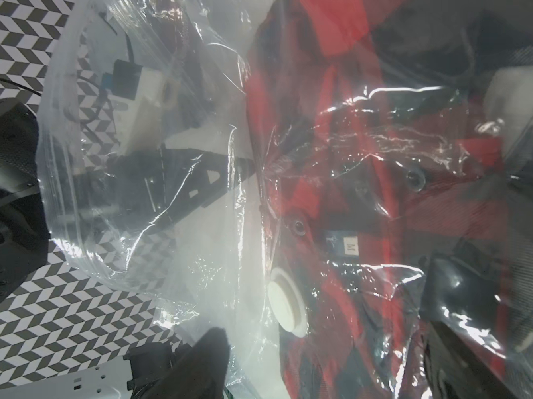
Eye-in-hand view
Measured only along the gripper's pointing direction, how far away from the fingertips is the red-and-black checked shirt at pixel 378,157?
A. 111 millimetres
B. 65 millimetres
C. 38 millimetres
B
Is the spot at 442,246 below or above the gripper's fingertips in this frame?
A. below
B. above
B
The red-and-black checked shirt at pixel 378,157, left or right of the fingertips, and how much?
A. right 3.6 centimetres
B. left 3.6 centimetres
A
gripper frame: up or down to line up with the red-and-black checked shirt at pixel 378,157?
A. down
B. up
B
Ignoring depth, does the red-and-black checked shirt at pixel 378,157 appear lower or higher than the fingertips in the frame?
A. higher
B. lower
A
